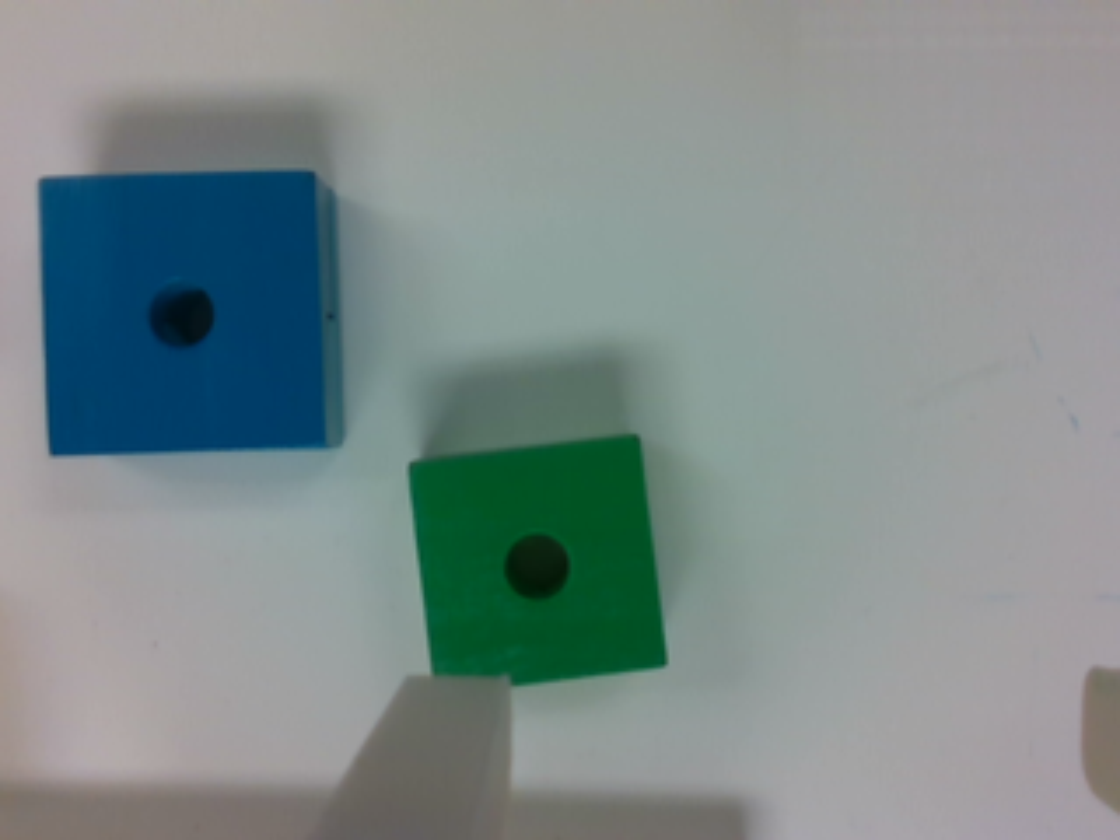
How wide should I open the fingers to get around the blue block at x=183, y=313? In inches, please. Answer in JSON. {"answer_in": 2.8}
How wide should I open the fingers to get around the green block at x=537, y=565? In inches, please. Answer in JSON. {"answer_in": 2.2}
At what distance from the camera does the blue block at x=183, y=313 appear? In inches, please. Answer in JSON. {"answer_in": 11.3}
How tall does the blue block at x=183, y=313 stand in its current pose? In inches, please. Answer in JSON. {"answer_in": 1.2}
